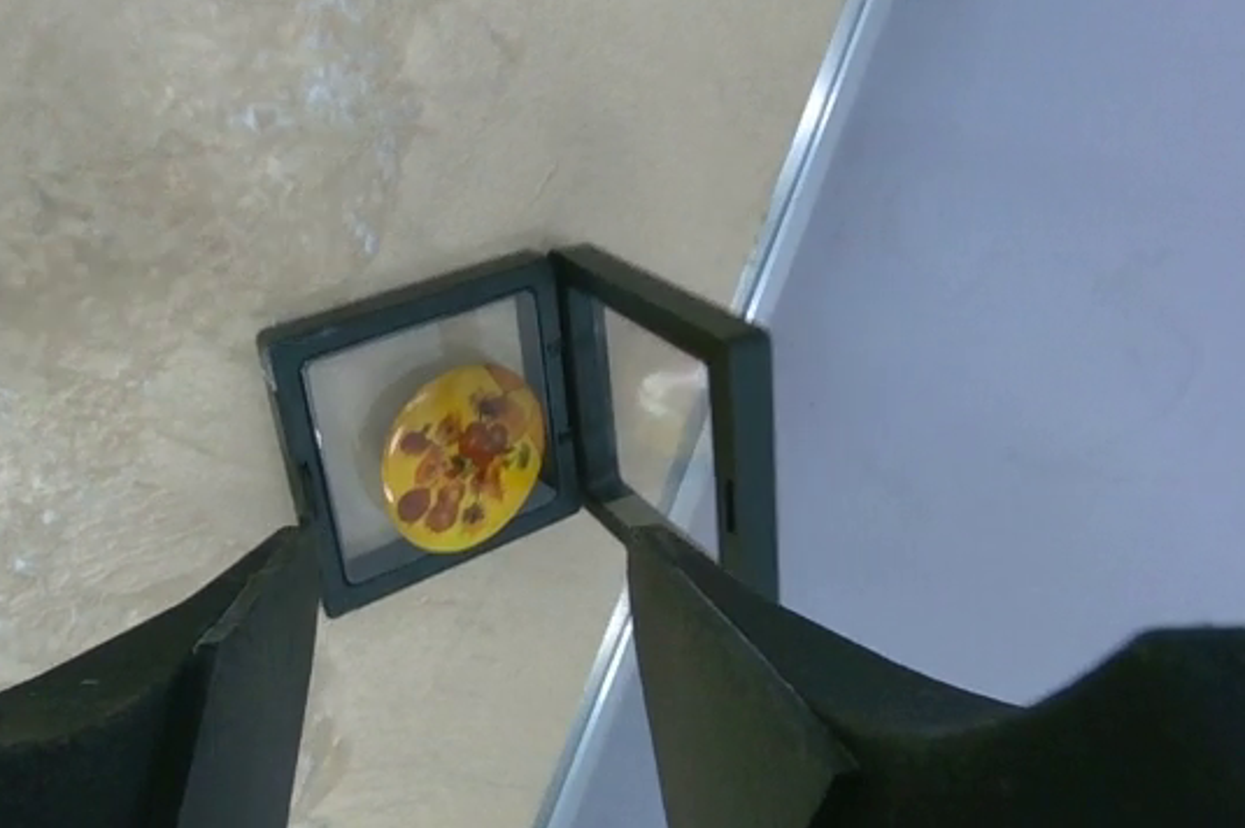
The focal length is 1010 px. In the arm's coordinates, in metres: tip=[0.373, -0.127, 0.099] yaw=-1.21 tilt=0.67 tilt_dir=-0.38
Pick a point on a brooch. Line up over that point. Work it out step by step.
Brooch: pixel (466, 454)
Spot straight below the gripper: (295, 373)
Offset right in the image ~ 0.036 m
Offset up in the image ~ -0.023 m
Image right, in the arm's axes = (cos(yaw), sin(yaw)) = (cos(-1.21), sin(-1.21)) = (0.353, -0.936)
Image up, in the arm's axes = (-sin(yaw), cos(yaw)) = (0.936, 0.353)
Move = offset right * image right + offset up * image up = 0.036 * (0.353, -0.936) + (-0.023) * (0.936, 0.353) = (-0.009, -0.042) m
Goal = tip + move = (0.373, -0.127) + (-0.009, -0.042) = (0.364, -0.169) m
Distance to move = sqrt((-0.009)**2 + (-0.042)**2) = 0.043 m
Lined up to begin with (within 0.02 m)? 0.043 >= 0.02, so no
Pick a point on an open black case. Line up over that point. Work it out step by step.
Open black case: pixel (406, 301)
Spot straight below the gripper: (295, 373)
Offset right in the image ~ 0.026 m
Offset up in the image ~ 0.013 m
Image right, in the arm's axes = (cos(yaw), sin(yaw)) = (cos(-1.21), sin(-1.21)) = (0.353, -0.936)
Image up, in the arm's axes = (-sin(yaw), cos(yaw)) = (0.936, 0.353)
Move = offset right * image right + offset up * image up = 0.026 * (0.353, -0.936) + 0.013 * (0.936, 0.353) = (0.021, -0.020) m
Goal = tip + move = (0.373, -0.127) + (0.021, -0.020) = (0.394, -0.147) m
Distance to move = sqrt(0.021**2 + (-0.020)**2) = 0.029 m
Lined up to begin with (within 0.02 m)? 0.029 >= 0.02, so no
